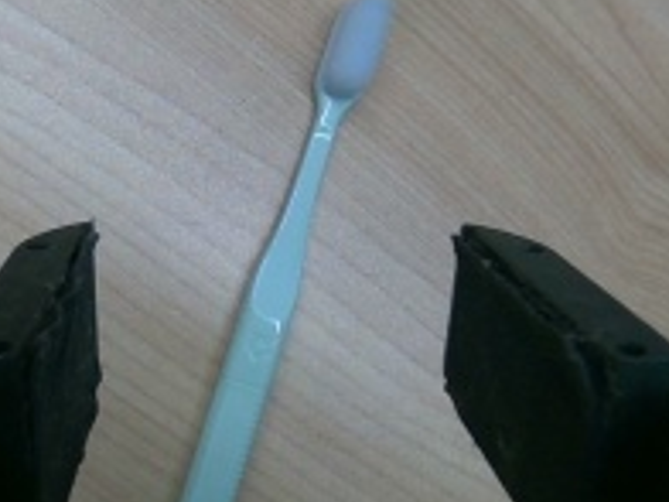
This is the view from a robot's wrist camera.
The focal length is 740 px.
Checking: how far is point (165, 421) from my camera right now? 17.8 cm.
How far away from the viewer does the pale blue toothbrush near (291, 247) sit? 18.8 cm.
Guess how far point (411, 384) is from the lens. 19.8 cm.
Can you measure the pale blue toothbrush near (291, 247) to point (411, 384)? 4.7 cm.
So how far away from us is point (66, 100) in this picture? 17.3 cm.
